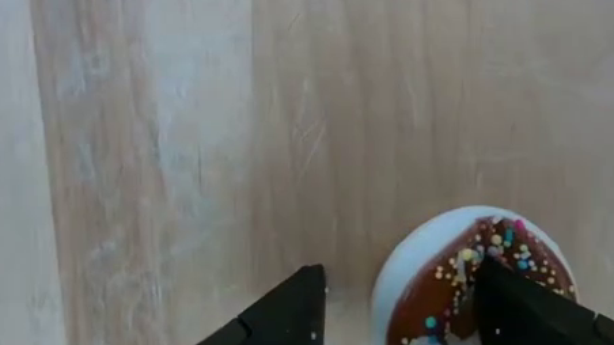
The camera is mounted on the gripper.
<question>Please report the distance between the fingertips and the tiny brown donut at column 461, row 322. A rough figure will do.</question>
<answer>2 cm.</answer>
